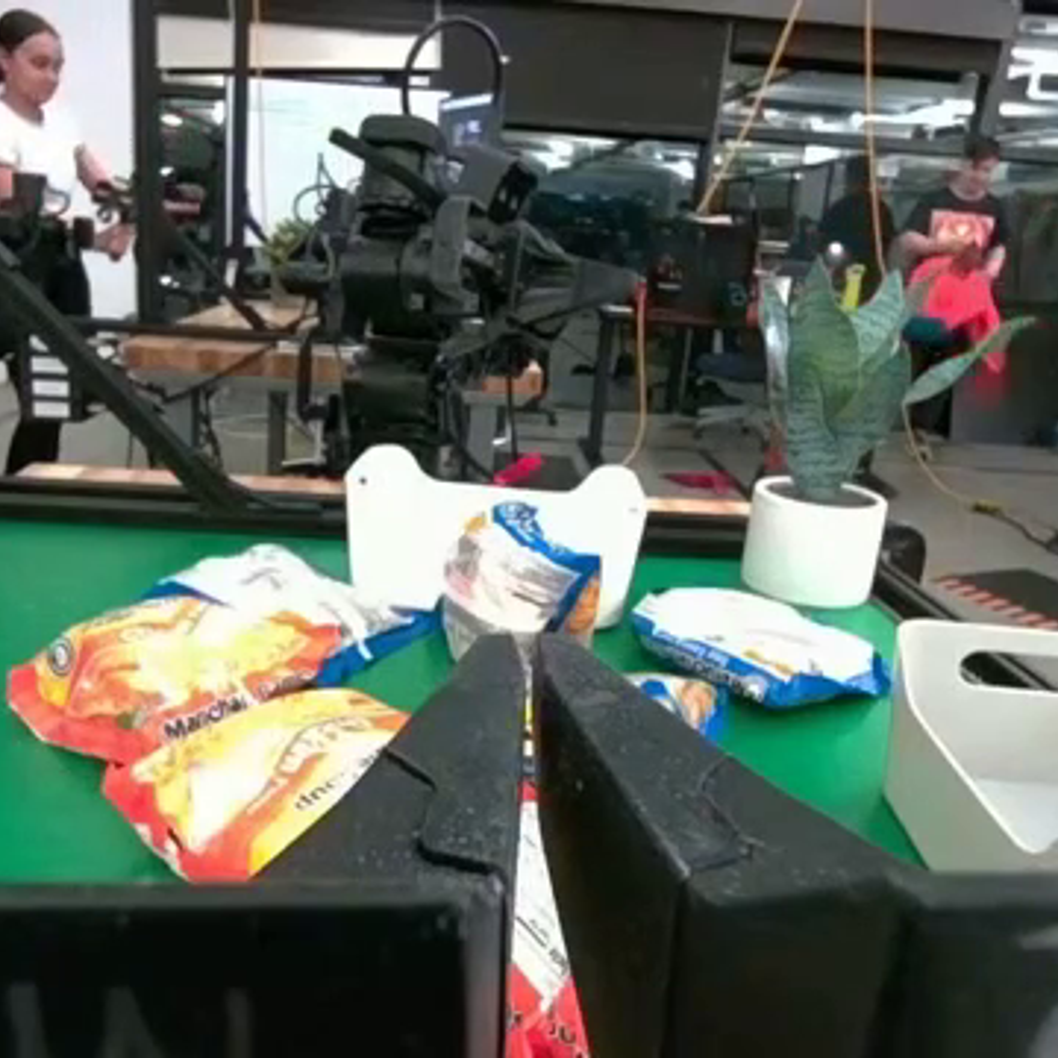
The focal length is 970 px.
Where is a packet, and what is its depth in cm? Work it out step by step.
Position in the image: (736, 636)
Opposite edges: (646, 597), (858, 693)
Apparent span = √((858 - 646)² + (693 - 597)²) = 233 px
True span ≈ 13.5 cm
Distance from the camera = focal length · true span / apparent span = 970 · 13.5 / 233 = 56.2 cm
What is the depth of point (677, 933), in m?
0.06
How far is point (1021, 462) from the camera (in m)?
5.17
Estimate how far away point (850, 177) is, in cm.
472.0
